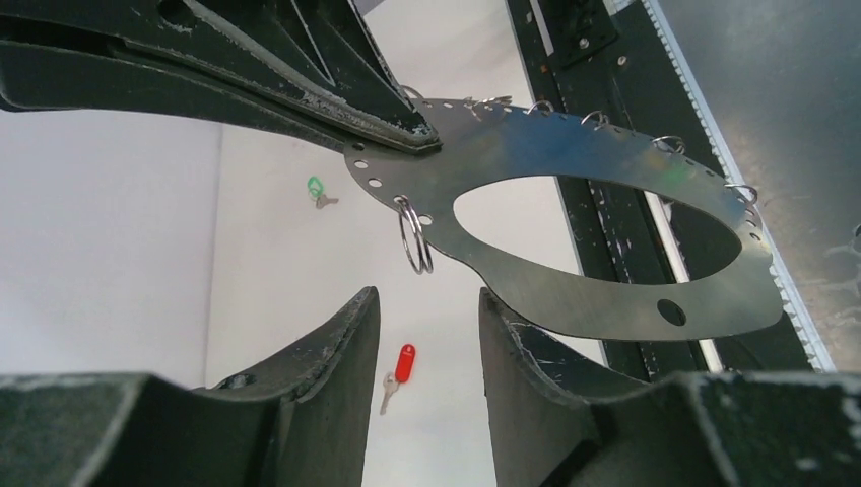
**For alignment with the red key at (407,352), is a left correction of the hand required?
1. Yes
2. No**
1

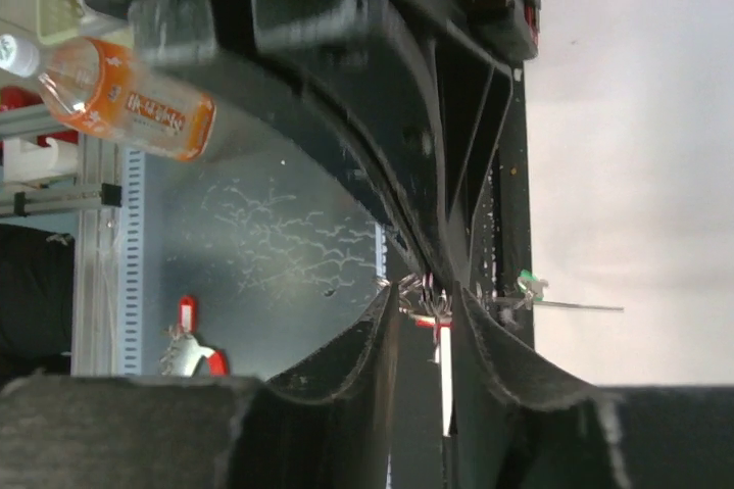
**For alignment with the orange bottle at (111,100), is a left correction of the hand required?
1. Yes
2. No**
1

